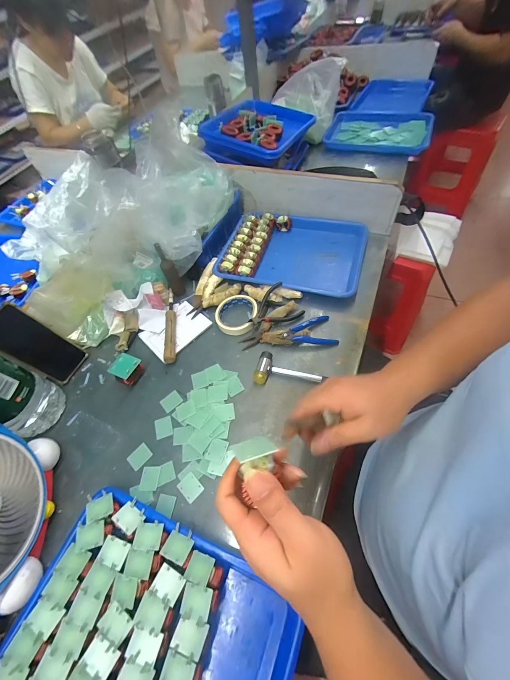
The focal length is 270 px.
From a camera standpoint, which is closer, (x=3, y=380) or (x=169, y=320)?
(x=3, y=380)

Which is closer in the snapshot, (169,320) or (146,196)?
(146,196)

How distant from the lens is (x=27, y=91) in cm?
110.4

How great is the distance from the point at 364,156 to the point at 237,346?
81.6cm

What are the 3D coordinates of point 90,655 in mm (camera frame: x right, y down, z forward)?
(-189, 361, 313)

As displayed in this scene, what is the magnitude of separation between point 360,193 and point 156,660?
0.822 metres

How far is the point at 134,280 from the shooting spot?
1.999 ft

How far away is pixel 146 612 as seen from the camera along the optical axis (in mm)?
324

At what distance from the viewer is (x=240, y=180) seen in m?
0.719

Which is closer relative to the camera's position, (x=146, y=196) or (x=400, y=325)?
(x=146, y=196)

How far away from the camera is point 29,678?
0.309 metres

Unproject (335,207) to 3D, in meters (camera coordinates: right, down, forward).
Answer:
(0.202, -0.333, 0.688)

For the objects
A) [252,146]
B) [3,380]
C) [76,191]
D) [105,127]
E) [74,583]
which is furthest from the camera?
[105,127]

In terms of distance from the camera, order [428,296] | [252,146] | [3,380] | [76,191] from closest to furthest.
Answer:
[3,380]
[76,191]
[252,146]
[428,296]

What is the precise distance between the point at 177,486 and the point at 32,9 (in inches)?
62.91

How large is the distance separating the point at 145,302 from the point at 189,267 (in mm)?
133

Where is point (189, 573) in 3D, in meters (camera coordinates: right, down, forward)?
(-0.082, 0.292, 0.340)

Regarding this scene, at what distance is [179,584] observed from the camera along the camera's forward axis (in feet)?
1.112

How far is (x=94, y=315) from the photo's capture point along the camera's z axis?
0.593m

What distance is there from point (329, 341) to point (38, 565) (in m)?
0.564

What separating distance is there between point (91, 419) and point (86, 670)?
32.7 centimetres

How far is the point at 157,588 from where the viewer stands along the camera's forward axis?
0.337 meters

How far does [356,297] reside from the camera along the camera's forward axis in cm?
58.1
